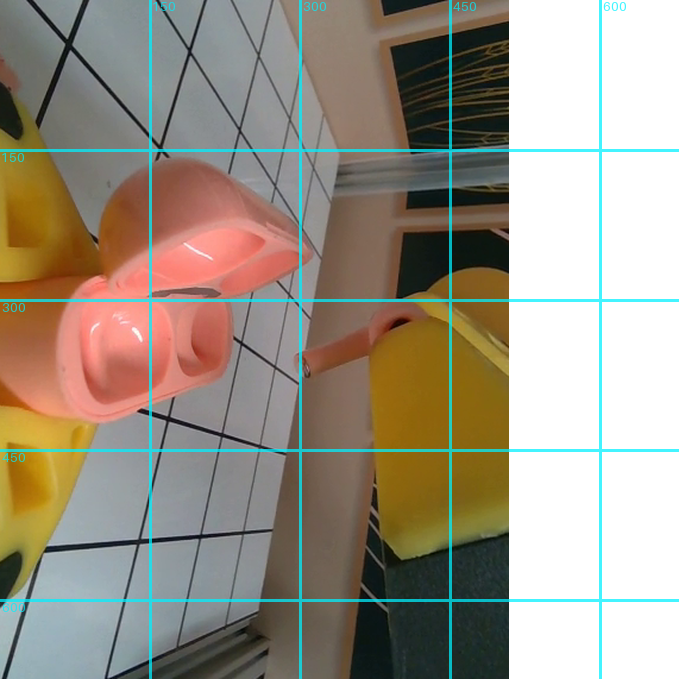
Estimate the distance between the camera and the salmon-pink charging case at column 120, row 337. 2.9 inches.
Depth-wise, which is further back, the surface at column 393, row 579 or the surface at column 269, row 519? The surface at column 269, row 519.
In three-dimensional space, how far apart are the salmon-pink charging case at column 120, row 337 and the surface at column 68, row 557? 11.8 inches.
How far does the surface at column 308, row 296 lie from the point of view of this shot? 27.4 inches.
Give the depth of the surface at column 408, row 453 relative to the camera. 3.2 inches.
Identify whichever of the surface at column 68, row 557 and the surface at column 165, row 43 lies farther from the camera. The surface at column 165, row 43.
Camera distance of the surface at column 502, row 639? 3.0 inches.
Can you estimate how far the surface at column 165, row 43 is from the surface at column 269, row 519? 21.3 inches.
